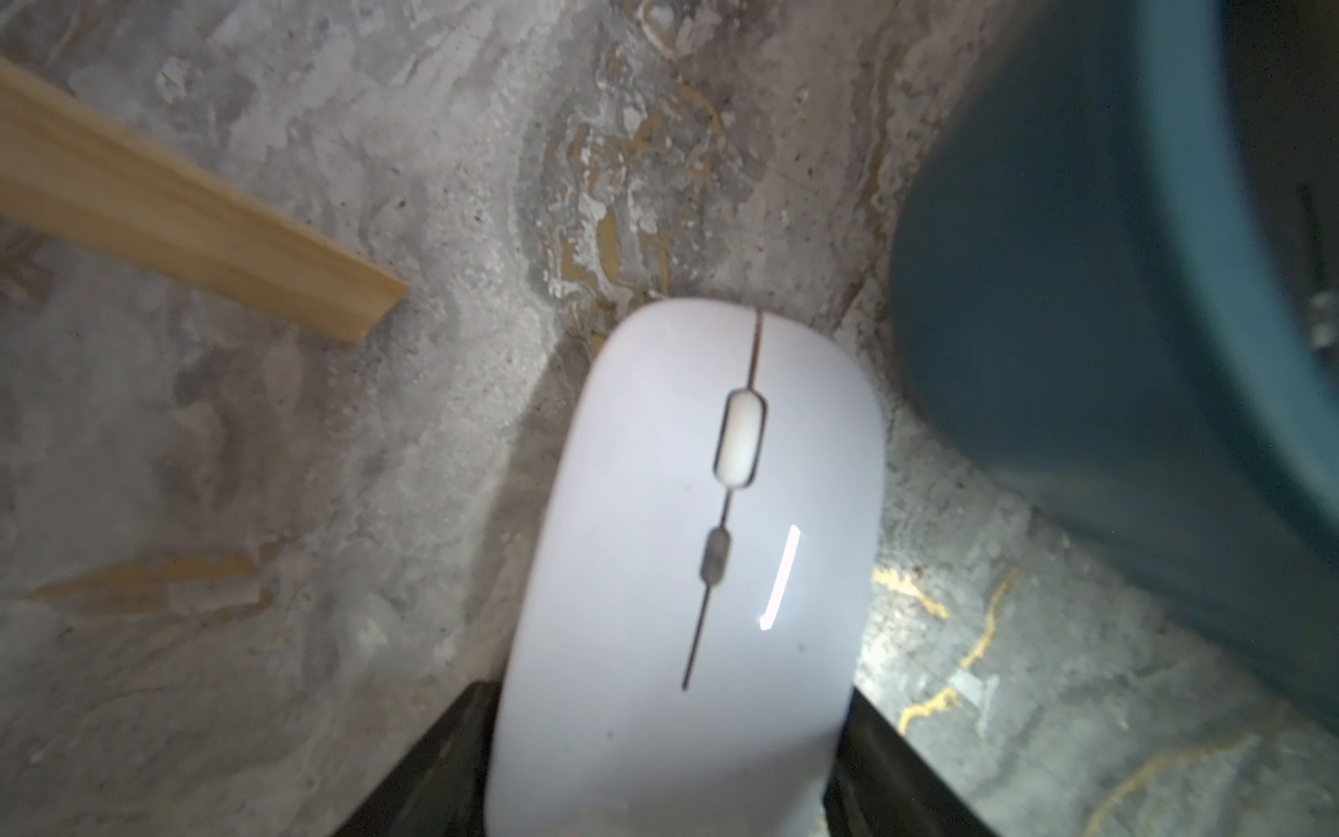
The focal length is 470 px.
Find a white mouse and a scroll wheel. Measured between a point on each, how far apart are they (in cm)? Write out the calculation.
White mouse: pixel (685, 649), depth ≈ 7.4 cm
Scroll wheel: pixel (741, 431), depth ≈ 7.6 cm
Difference in the image plane ≈ 3.3 cm
Depth difference = 7.6 - 7.4 = 0.2 cm
Distance = √(difference in the image plane² + depth difference²) = √(3.3² + 0.2²) = 3.3 cm
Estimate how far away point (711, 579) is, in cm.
7.5
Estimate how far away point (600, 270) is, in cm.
9.8
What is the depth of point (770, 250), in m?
0.10
